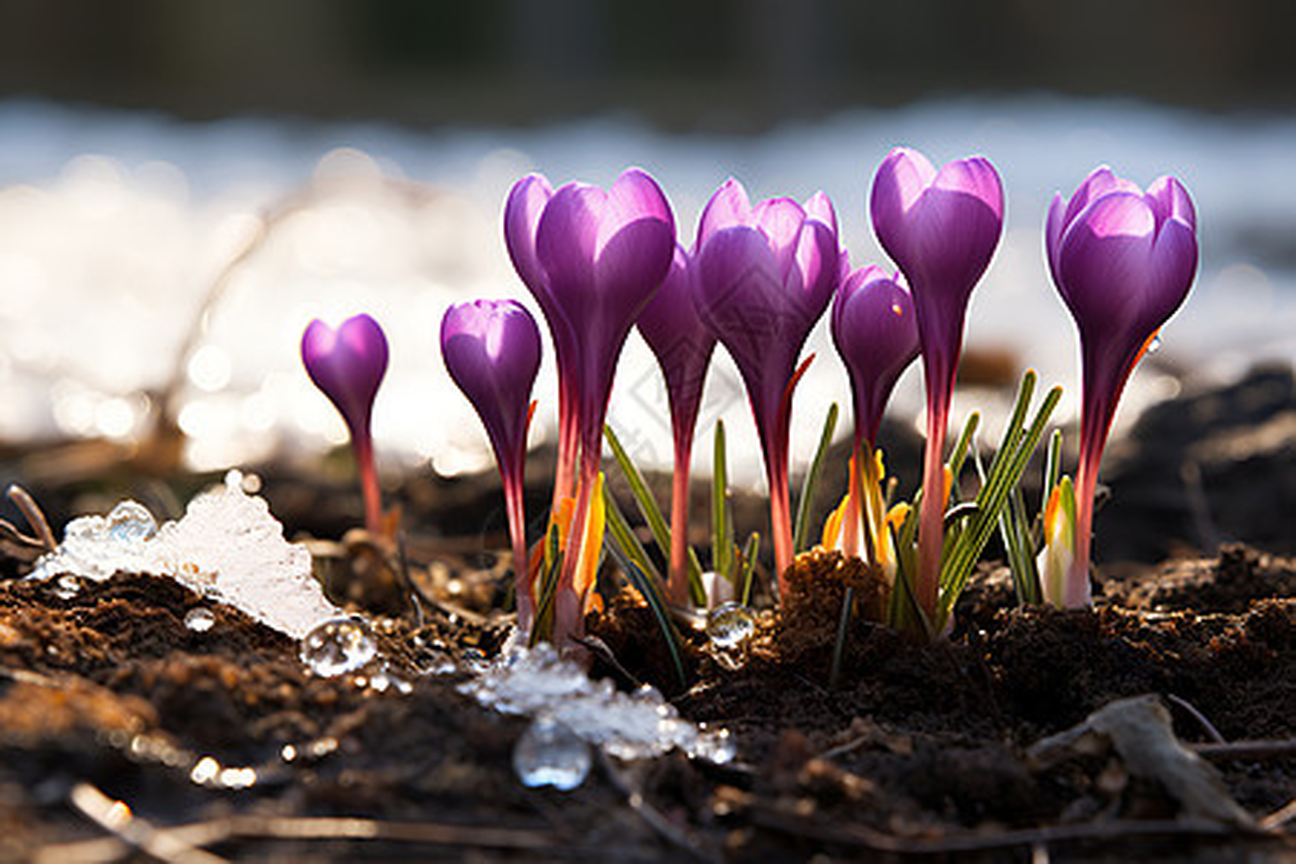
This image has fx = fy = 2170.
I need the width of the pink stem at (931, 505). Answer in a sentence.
It measures about 0.004 m.
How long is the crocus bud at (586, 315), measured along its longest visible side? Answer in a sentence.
I'd put the crocus bud at (586, 315) at 0.096 m.
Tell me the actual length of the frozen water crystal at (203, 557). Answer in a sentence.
I'd put the frozen water crystal at (203, 557) at 0.064 m.
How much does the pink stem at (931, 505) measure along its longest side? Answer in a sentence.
It comes to about 0.050 m.
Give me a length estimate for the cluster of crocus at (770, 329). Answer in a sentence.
I'd put the cluster of crocus at (770, 329) at 0.187 m.
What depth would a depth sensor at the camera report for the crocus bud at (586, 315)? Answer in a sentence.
It's about 0.468 m away.
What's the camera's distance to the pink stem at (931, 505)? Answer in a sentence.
I'd estimate 0.480 m.
